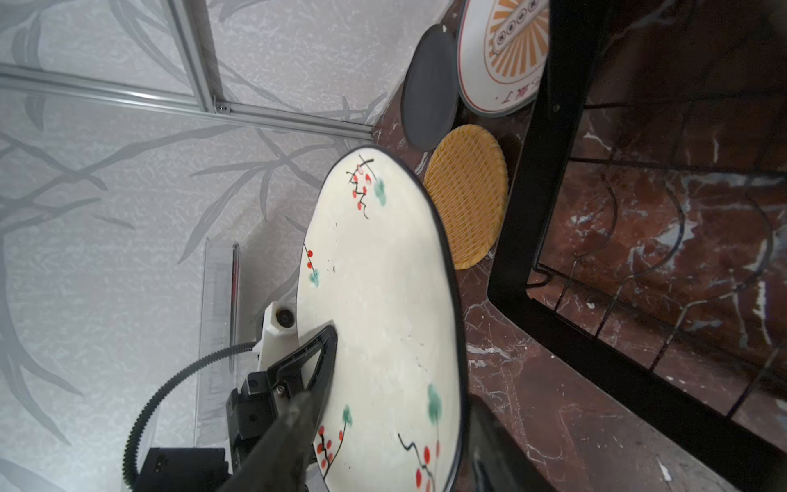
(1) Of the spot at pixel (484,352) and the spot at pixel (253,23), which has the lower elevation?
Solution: The spot at pixel (484,352) is lower.
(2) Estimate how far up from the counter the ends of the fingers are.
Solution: I'd estimate 8.9 in.
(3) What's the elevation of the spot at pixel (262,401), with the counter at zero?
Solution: Its height is 10.4 in.
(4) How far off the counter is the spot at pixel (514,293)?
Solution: Its height is 1.6 in.
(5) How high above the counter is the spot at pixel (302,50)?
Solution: Its height is 7.6 in.
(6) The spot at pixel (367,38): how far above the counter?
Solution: Its height is 3.3 in.
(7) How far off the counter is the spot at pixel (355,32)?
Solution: Its height is 4.3 in.
